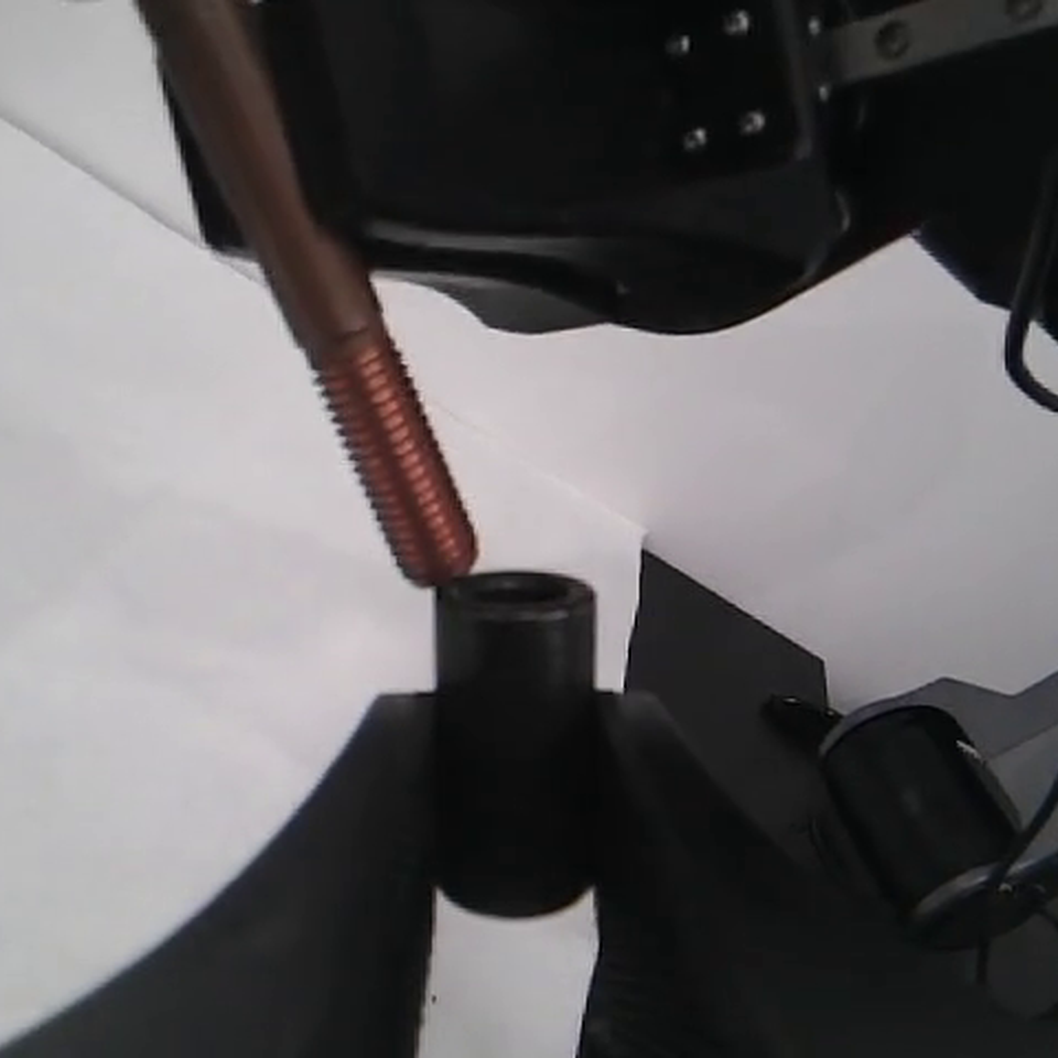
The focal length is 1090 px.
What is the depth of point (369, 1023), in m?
0.068
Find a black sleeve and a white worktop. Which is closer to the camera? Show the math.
Black sleeve: at (514, 739), depth ≈ 10.5 cm
White worktop: at (38, 554), depth ≈ 52.4 cm
Compare the depths: 10.5 < 52.4
Answer: black sleeve
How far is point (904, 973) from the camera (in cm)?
6.7
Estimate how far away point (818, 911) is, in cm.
7.5
